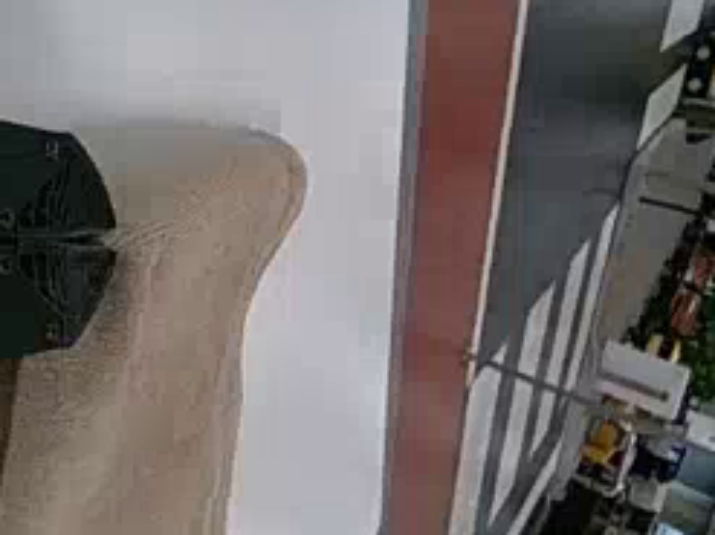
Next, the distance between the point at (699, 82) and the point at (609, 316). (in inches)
About 123.9 inches.

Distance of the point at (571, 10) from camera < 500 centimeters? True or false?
True.

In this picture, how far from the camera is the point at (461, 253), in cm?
About 309.3 centimeters.

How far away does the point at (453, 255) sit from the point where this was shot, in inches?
About 118.5 inches.

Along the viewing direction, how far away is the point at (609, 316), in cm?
About 775.7 centimeters.

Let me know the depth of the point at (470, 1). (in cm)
About 235.6 centimeters.

